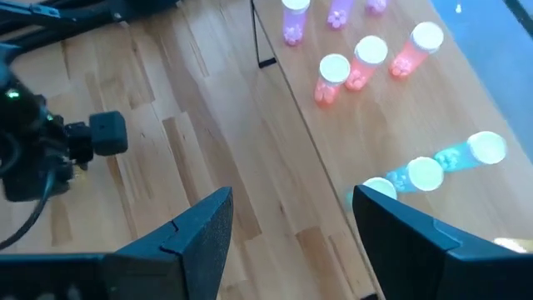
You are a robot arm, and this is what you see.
After turning the picture upside down, would the pink bottle seen at [422, 45] end up nearer the bottom edge than the white cap seen at [487, 145]?
yes
On which side should I place a label so it sits over the white cap seen at [487, 145], right or left?
right
